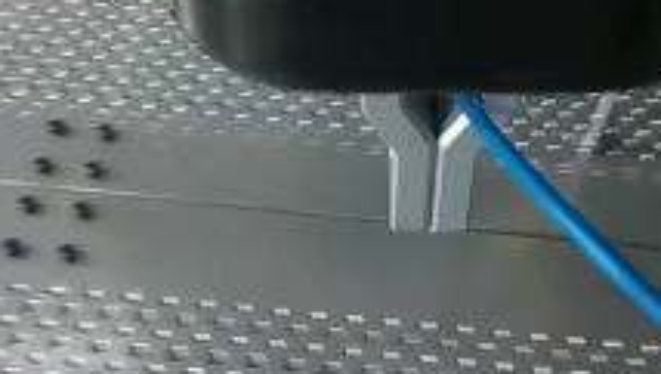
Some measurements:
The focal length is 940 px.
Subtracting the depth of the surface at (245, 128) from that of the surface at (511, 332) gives -8.4 centimetres.
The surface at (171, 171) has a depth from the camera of 56.7 centimetres.
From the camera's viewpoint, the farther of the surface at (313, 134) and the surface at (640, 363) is the surface at (313, 134).
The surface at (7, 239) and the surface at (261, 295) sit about 14.4 centimetres from each other.
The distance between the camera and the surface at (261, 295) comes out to 51.6 centimetres.
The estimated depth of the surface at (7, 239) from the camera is 52.6 centimetres.
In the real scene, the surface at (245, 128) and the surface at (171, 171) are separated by 5.6 centimetres, point to point.
